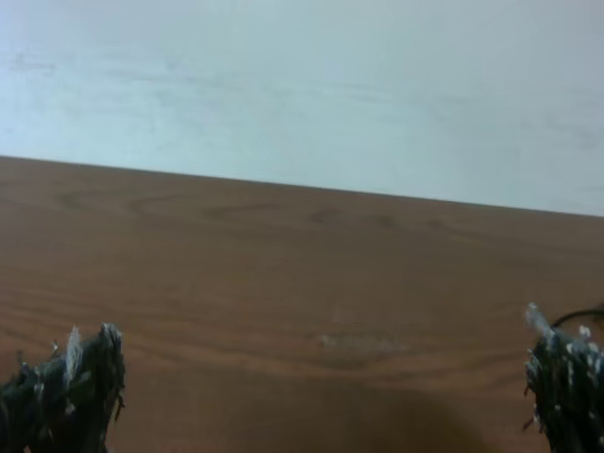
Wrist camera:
| point column 424, row 22 depth (from camera) (cm) | 49.7 |
| more distant: point column 397, row 61 or point column 524, row 380 | point column 397, row 61 |
| point column 531, row 233 camera distance (cm) | 55.2 |
| point-to-point distance point column 524, row 380–point column 522, row 418 (cm) | 3.9 |
